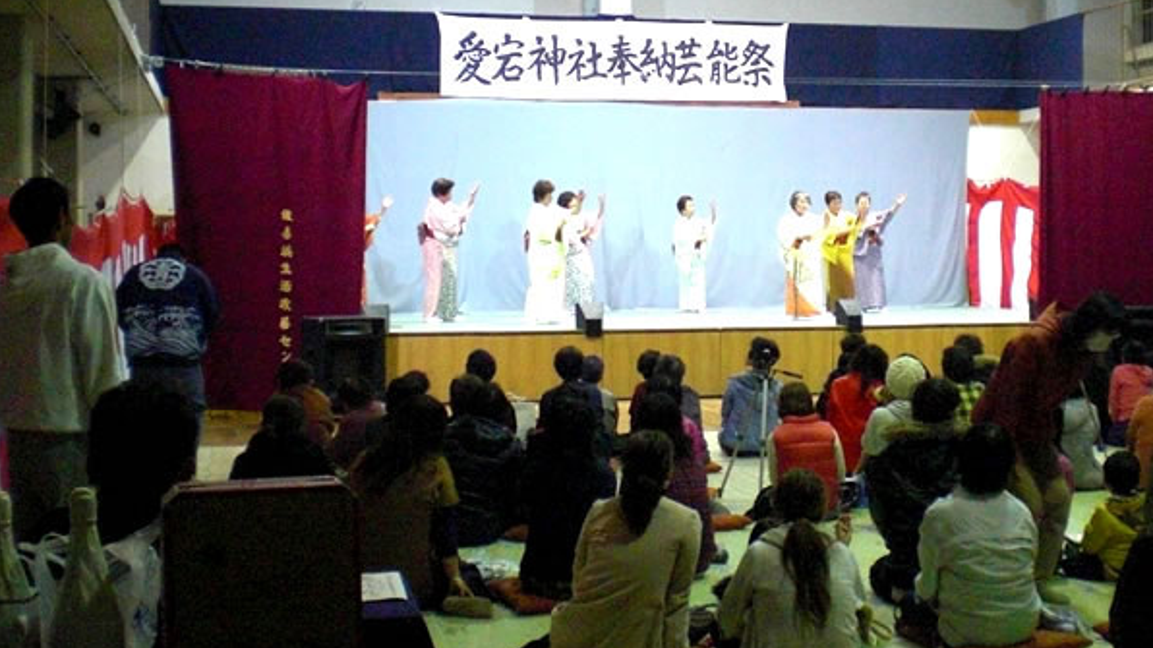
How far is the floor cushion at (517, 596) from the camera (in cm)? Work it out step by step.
Edge pixels: (489, 579), (549, 614)
Actual span ≈ 23.8 cm
Apparent span = √((549 - 489)² + (614 - 579)²) = 69 px
Focal length ≈ 1460 px
Distance from the camera = focal length × actual span / apparent span = 1460 × 23.8 / 69 = 503.6 cm
